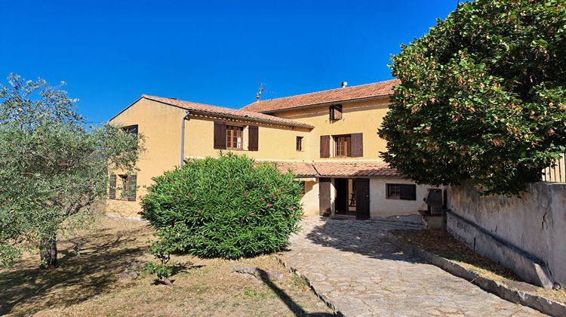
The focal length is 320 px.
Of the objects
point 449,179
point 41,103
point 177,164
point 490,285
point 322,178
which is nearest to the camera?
point 490,285

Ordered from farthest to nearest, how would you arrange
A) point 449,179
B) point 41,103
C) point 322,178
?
1. point 322,178
2. point 449,179
3. point 41,103

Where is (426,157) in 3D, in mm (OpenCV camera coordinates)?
(3741, -29, 8305)

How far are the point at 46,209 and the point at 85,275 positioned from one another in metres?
4.19

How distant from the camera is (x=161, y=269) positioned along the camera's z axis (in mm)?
7500

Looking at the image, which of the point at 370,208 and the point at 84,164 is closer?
the point at 84,164

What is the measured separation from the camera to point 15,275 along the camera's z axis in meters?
9.51

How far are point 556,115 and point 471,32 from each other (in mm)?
2594

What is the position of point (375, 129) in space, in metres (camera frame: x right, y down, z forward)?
(5.31, -1.67, 18.33)

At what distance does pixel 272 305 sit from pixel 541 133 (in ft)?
20.0

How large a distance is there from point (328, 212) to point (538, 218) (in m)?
13.4

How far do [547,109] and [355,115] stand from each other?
13.4 metres

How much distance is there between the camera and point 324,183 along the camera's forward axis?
1933 cm

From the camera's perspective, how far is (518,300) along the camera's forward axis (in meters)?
5.60

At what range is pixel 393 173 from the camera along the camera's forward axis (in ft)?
55.7

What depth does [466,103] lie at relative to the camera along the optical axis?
6113 mm

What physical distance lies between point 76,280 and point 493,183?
10.8 metres

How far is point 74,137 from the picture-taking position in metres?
7.86

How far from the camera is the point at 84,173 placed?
8328 millimetres

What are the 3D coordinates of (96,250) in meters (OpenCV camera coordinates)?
(-7.09, 3.48, 12.12)

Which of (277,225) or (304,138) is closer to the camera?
(277,225)

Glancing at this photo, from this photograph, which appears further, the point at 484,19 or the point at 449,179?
the point at 449,179

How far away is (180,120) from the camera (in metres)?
15.2
